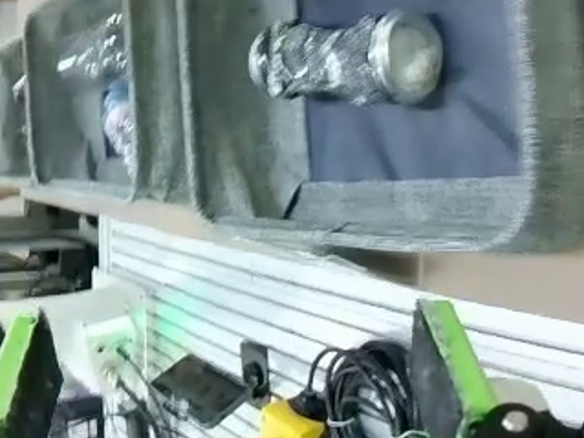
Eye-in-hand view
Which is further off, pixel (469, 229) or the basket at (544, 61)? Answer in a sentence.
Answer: Pixel (469, 229) is more distant.
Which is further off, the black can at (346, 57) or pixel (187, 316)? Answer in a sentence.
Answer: Pixel (187, 316) is more distant.
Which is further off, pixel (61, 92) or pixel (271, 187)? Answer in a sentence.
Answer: Pixel (61, 92) is more distant.
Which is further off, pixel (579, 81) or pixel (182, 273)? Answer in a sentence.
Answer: Pixel (182, 273) is more distant.
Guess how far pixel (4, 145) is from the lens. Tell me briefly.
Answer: About 40.6 inches from the camera.
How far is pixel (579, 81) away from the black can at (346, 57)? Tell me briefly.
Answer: About 6.4 inches, straight-line.
